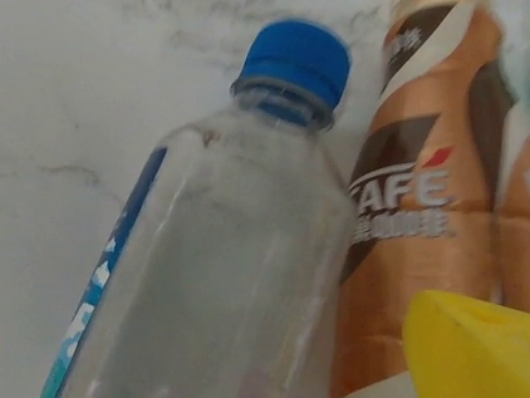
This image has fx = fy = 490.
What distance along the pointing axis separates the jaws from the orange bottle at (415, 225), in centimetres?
Approx. 3.4 cm.
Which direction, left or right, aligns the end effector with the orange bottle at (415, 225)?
Right.
